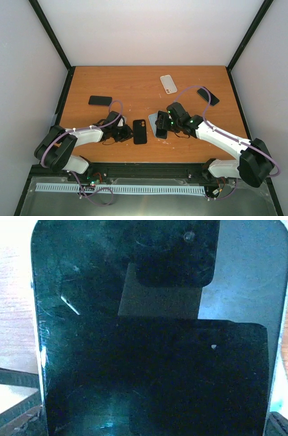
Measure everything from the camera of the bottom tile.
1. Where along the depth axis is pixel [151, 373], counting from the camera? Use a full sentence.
The camera is separated from pixel [151, 373] by 8.3 cm.
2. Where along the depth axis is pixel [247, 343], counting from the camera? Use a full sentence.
The camera is separated from pixel [247, 343] by 7.9 cm.
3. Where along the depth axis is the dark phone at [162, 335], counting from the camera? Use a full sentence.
The camera is separated from the dark phone at [162, 335] by 8.0 cm.
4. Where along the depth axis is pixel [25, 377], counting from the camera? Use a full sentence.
The camera is separated from pixel [25, 377] by 22.6 cm.
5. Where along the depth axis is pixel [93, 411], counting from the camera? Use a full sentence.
The camera is separated from pixel [93, 411] by 8.7 cm.
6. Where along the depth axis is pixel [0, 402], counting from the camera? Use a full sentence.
The camera is separated from pixel [0, 402] by 32.1 cm.
